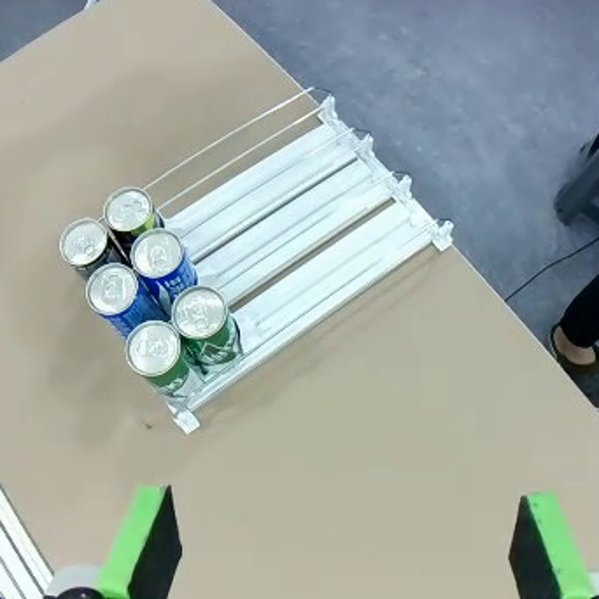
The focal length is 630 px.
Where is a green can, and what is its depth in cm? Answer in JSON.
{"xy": [205, 323], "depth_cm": 56.1}
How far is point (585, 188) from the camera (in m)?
1.601
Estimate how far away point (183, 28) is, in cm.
84.3
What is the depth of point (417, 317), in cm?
71.6
